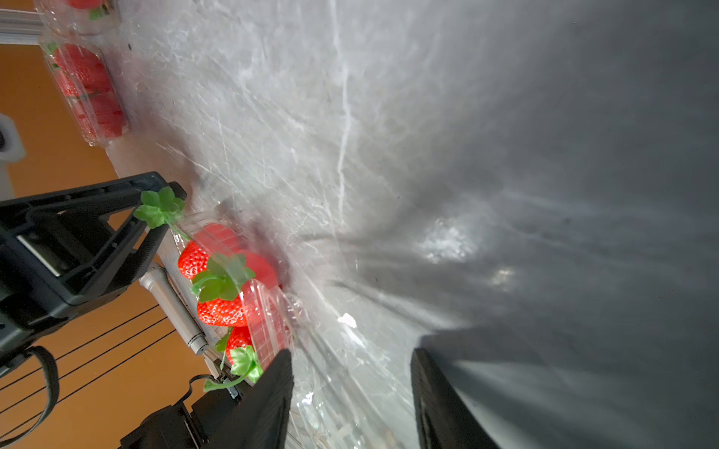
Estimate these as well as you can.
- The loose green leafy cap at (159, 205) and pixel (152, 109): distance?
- Around 10.2 cm.
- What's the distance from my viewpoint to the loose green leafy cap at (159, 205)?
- I'd estimate 17.1 cm.
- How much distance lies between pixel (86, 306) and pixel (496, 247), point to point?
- approx 23.7 cm
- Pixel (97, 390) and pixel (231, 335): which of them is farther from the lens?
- Looks like pixel (97, 390).
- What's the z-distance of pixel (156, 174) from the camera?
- It's 18.0 cm away.
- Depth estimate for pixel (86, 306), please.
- Close to 16.4 cm.
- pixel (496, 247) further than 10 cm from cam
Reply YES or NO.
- NO
